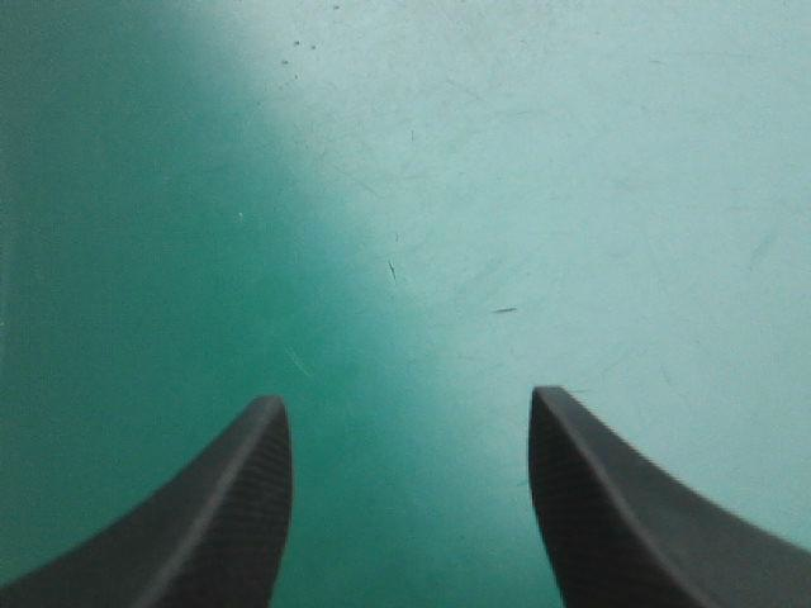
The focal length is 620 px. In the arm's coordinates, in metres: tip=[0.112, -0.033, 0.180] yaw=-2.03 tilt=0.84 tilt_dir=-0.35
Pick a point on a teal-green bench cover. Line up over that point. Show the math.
Teal-green bench cover: at (572, 189)
Where the gripper would land: (448, 506)
Gap right in the picture ~ 0.058 m
Gap up in the picture ~ 0.119 m
Picture right, in the arm's axes = (cos(yaw), sin(yaw)) = (cos(-2.03), sin(-2.03)) = (-0.443, -0.896)
Picture up, in the arm's axes = (-sin(yaw), cos(yaw)) = (0.896, -0.443)
Move = gap right * picture right + gap up * picture up = 0.058 * (-0.443, -0.896) + 0.119 * (0.896, -0.443) = (0.081, -0.105) m
Goal = tip + move = (0.112, -0.033) + (0.081, -0.105) = (0.193, -0.138) m
Length of the move = sqrt(0.081**2 + (-0.105)**2) = 0.133 m
Already lined up (within 0.02 m)? 0.133 >= 0.02, so no
